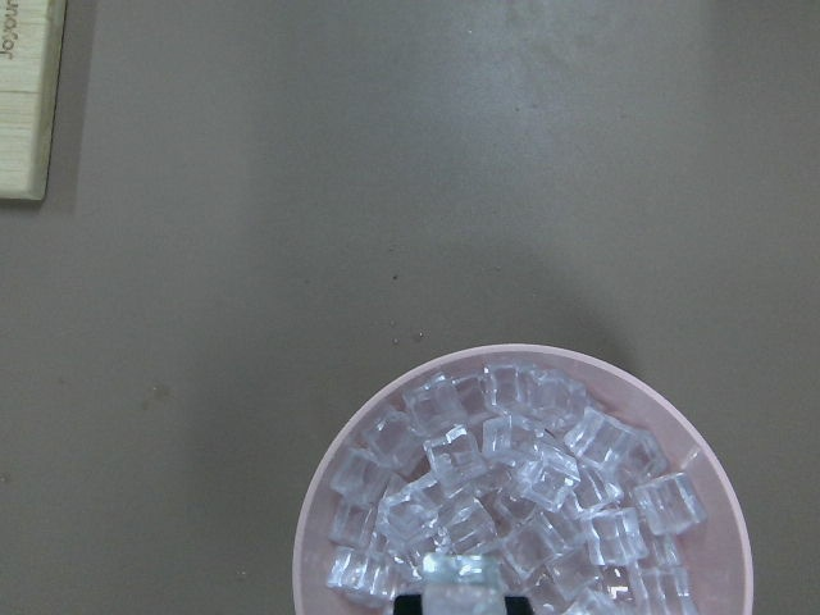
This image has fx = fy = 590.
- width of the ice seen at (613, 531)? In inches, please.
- Looks like 1.0 in.
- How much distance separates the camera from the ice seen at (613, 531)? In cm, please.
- The depth is 29.5 cm.
